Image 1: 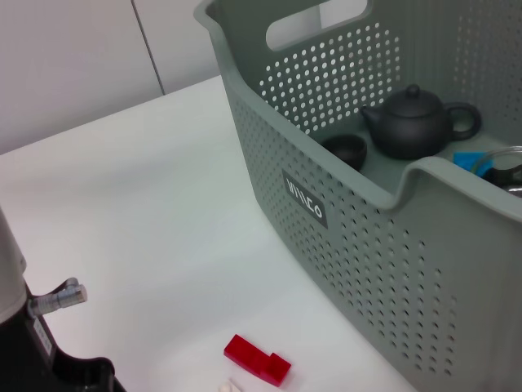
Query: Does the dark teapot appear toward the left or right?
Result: right
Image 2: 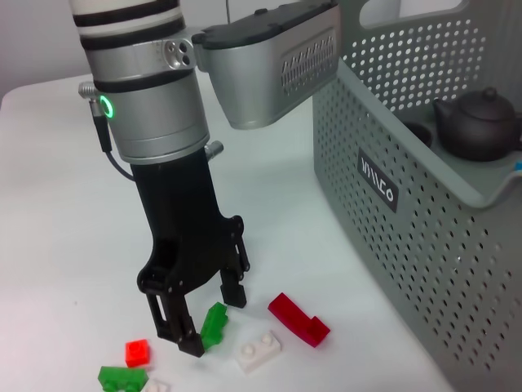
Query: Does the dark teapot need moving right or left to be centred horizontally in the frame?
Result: left
